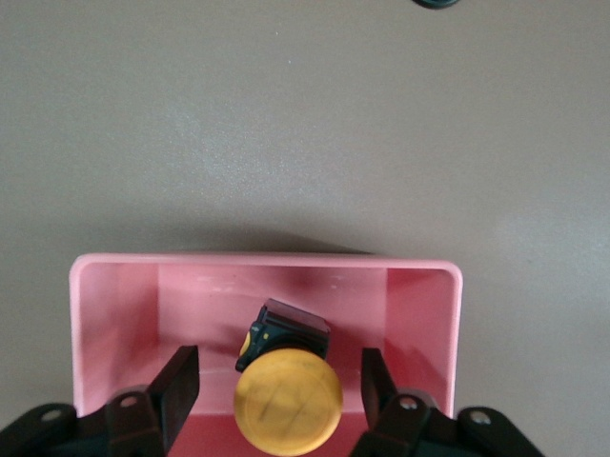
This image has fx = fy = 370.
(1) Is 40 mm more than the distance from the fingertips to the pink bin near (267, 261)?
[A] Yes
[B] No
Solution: [B]
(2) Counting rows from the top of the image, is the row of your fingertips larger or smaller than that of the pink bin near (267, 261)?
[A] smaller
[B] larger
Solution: [B]
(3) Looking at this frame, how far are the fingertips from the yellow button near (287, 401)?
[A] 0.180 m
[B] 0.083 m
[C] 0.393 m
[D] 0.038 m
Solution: [D]
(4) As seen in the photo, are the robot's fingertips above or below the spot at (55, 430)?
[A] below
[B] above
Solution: [B]
